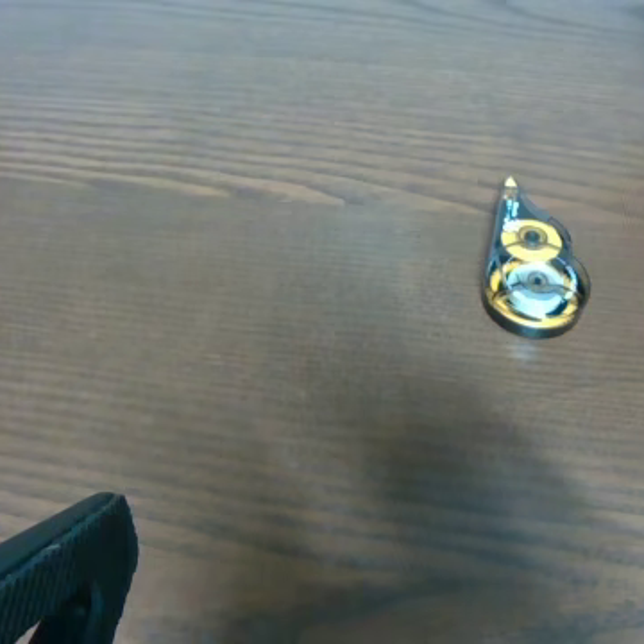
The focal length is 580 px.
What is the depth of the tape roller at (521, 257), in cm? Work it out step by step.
True span ≈ 4.4 cm
Endpoints: (488, 251), (583, 270)
Span in pixels = sqrt((583 - 488)^2 + (270 - 251)^2) = 97 px
Depth = focal length * true span / span in pixels = 580 * 4.4 / 97 = 26.3 cm
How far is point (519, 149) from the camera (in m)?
0.337
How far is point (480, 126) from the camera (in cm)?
34.9
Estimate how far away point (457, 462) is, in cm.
21.9
